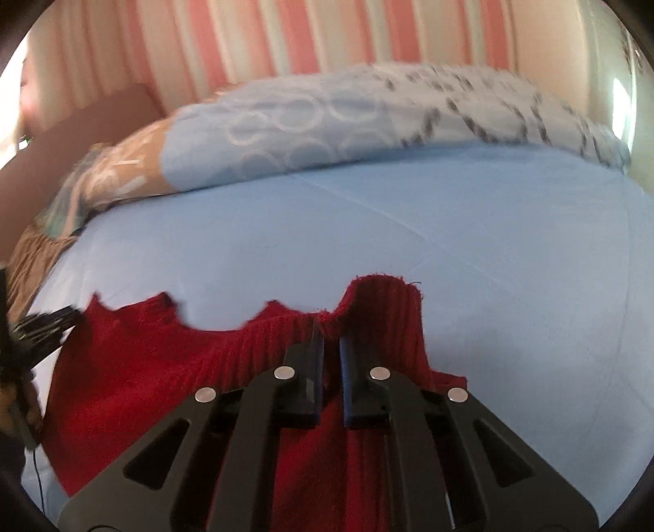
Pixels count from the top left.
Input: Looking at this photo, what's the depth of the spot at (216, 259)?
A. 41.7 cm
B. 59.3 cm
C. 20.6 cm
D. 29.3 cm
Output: D. 29.3 cm
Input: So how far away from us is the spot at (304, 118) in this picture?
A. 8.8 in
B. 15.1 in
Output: B. 15.1 in
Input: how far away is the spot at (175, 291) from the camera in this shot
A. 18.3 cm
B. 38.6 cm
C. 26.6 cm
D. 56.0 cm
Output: C. 26.6 cm
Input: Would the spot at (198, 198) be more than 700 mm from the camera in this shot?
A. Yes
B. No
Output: B. No
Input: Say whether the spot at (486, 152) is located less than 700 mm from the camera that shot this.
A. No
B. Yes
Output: B. Yes
